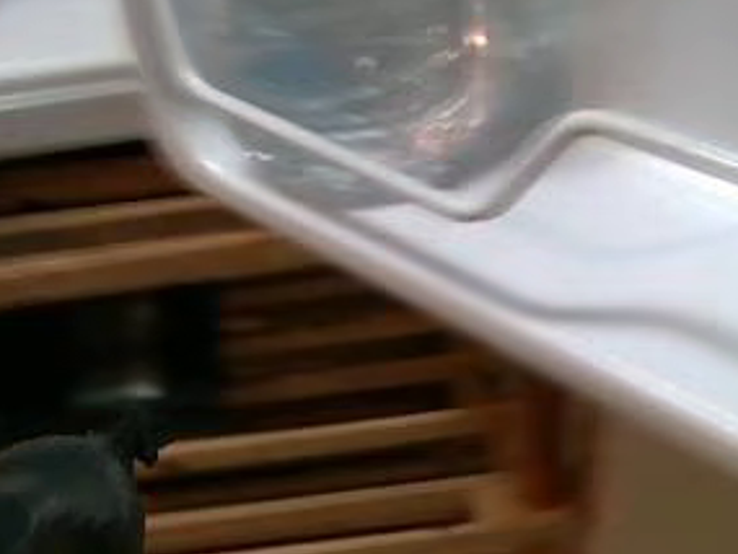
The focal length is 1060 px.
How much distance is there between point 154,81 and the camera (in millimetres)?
257

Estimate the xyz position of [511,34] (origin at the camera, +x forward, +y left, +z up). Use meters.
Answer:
(0.231, -0.031, 0.052)

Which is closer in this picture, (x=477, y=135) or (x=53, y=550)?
(x=53, y=550)

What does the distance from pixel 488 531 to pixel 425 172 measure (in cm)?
30.8

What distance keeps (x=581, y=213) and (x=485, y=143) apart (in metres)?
0.03

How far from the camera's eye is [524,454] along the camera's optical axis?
1.597 ft

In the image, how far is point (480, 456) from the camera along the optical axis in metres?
0.52

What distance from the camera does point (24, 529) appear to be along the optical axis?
0.234 ft

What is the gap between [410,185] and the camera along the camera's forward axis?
0.782 ft

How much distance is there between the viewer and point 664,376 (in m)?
0.20

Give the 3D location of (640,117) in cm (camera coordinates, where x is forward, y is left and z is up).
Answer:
(23.7, -6.1, 3.5)

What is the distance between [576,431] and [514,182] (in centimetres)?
23.6

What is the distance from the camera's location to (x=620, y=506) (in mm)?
450

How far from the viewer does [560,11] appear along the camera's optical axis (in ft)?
0.76

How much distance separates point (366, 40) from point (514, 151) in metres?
0.04

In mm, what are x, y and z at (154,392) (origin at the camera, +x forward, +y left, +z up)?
(531, 108, -58)

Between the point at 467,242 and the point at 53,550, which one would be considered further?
the point at 467,242

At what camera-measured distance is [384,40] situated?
0.23m

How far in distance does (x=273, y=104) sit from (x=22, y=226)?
189mm

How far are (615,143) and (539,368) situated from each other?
59 mm
